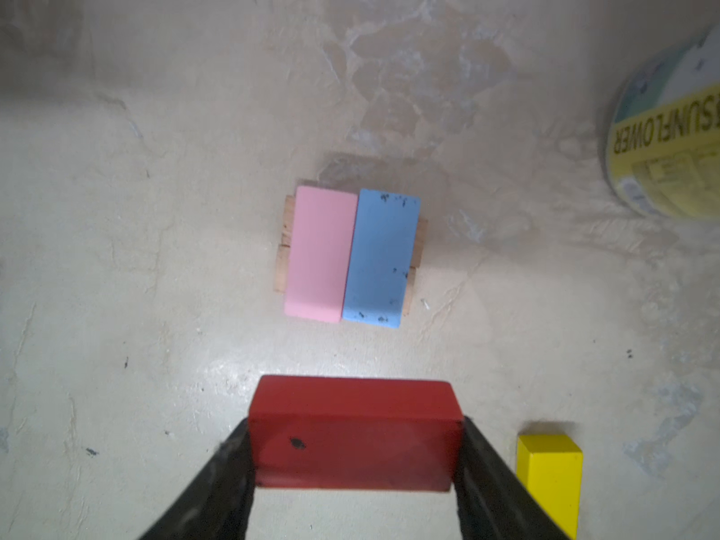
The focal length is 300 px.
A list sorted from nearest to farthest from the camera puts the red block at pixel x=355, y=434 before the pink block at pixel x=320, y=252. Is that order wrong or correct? correct
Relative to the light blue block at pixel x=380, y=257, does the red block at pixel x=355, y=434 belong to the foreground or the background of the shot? the foreground
